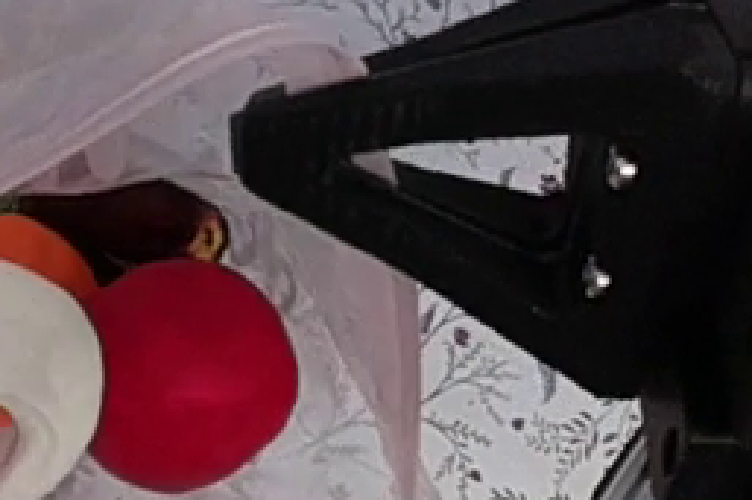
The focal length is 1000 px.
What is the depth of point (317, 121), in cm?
16.1
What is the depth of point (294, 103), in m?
0.163
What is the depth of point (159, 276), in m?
0.300
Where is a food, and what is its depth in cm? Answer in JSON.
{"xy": [197, 349], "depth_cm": 28.5}
